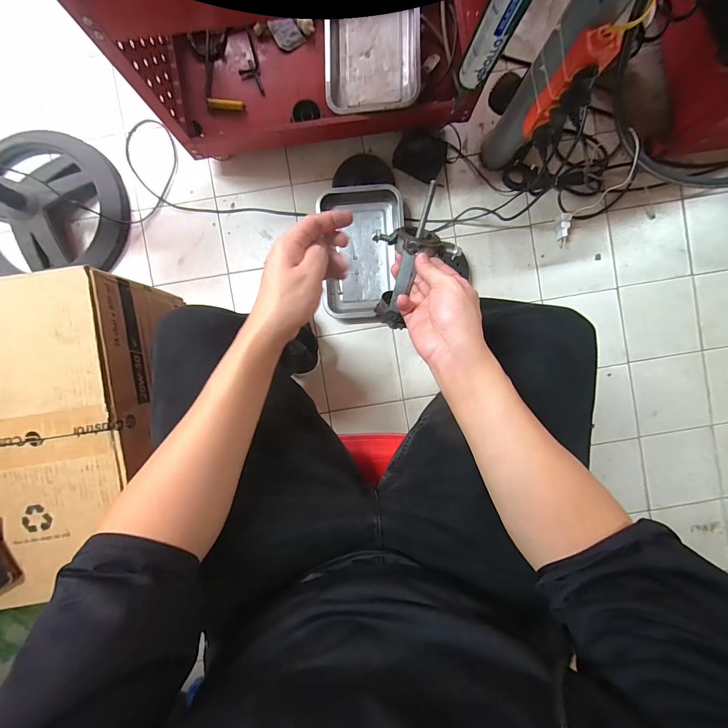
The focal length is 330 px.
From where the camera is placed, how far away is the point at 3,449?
16.00 inches

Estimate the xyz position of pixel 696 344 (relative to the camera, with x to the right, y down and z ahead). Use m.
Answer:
(0.905, -0.054, 0.896)

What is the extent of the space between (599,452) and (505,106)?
0.892 m

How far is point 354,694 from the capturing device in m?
0.189

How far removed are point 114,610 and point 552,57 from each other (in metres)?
0.908

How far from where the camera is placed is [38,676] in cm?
18.0

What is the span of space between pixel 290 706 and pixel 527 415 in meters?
0.257

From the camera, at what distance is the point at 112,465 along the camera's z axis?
16.00 inches

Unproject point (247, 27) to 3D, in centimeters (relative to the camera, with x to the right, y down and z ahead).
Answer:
(-27.9, -81.1, 79.3)

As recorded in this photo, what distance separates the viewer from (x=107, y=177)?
845 mm

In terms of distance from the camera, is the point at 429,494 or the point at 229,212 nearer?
the point at 429,494

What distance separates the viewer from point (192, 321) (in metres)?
0.383

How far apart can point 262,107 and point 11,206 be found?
639mm

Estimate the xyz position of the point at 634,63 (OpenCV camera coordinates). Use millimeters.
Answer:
(723, -804, 879)

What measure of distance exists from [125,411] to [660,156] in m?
1.342

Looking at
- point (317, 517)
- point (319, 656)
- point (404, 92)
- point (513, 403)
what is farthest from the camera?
point (404, 92)

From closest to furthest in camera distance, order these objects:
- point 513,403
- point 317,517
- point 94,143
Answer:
point 513,403 < point 317,517 < point 94,143

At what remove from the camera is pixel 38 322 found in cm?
39.9

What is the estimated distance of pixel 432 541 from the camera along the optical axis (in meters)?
0.340

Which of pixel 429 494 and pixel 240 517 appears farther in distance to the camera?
pixel 429 494

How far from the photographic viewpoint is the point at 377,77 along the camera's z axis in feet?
2.602

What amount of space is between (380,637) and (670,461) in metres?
1.046

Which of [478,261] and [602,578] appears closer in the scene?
[602,578]
